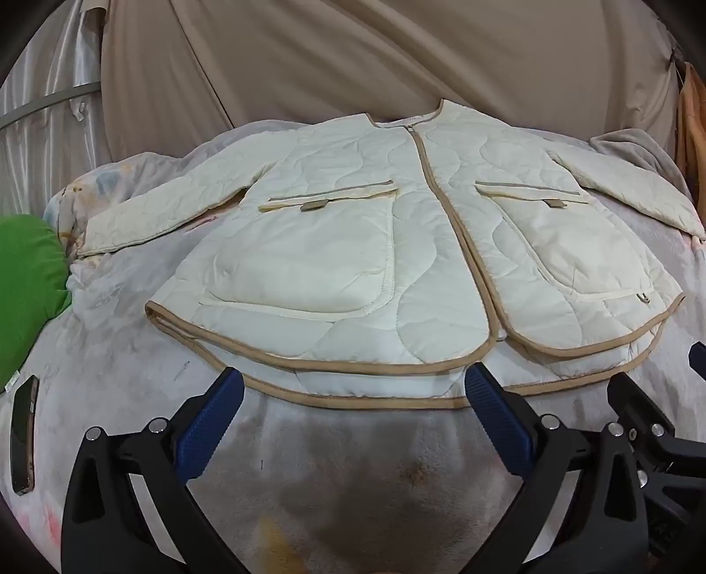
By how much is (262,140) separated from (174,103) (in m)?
0.385

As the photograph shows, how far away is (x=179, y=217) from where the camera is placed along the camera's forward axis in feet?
1.230

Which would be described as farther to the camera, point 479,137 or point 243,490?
point 479,137

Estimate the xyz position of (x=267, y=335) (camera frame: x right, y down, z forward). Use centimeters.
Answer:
(-5.1, 2.9, 15.6)

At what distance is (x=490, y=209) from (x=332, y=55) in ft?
1.687

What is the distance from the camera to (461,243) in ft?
0.666

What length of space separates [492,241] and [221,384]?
21.4cm

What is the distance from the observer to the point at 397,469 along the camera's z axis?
103mm

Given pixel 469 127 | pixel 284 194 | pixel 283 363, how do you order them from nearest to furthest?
pixel 283 363 → pixel 284 194 → pixel 469 127

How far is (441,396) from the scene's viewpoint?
4.95 inches

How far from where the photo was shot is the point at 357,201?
268 millimetres

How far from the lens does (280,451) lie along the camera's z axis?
0.116 metres

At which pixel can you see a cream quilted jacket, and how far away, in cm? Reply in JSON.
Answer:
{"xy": [353, 247], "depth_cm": 19.9}

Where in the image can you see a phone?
[24, 435]

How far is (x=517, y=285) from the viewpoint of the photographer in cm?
16.0

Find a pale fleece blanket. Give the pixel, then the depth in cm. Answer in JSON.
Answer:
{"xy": [133, 345], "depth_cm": 18.2}

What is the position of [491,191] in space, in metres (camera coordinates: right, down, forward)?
(0.164, -0.113, 0.274)

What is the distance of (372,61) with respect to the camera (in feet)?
1.436

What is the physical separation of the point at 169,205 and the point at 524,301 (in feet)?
1.772

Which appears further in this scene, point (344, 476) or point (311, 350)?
point (311, 350)

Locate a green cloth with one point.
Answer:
(27, 283)
